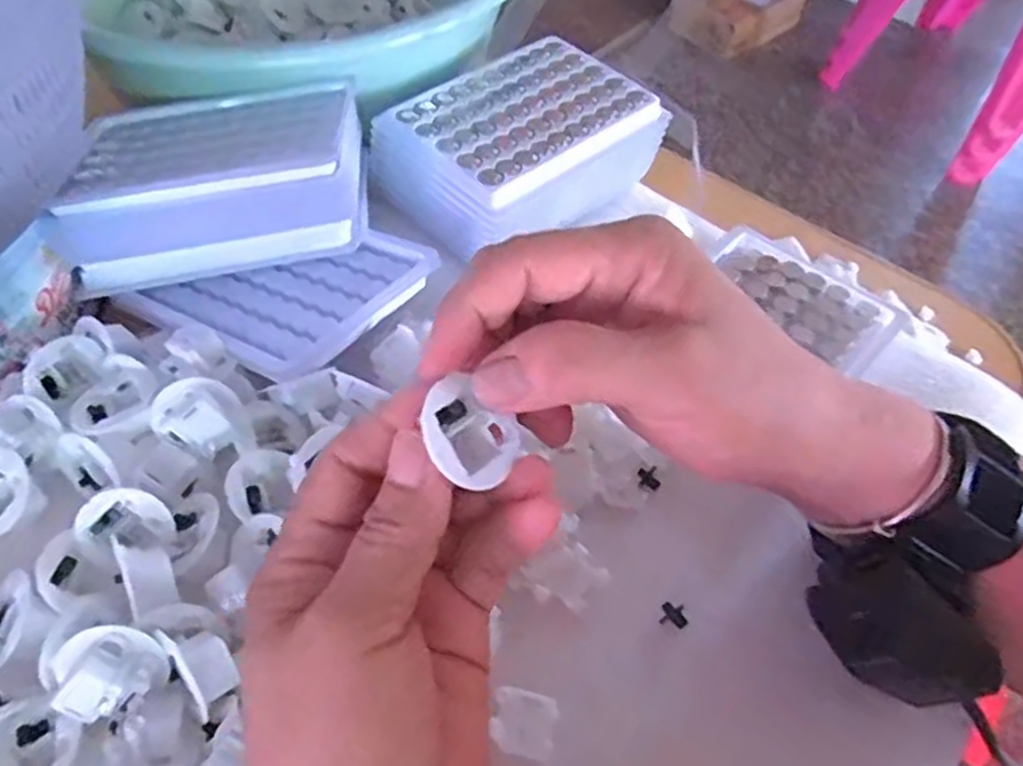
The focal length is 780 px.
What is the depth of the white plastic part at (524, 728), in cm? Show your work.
Opposite edges: (492, 699), (559, 716)
Real span ≈ 2.3 cm
Span in pixels = √((559 − 492)² + (716 − 699)²) = 69 px
Distance = focal length × real span ÷ span in pixels = 780 × 2.3 ÷ 69 = 26.0 cm
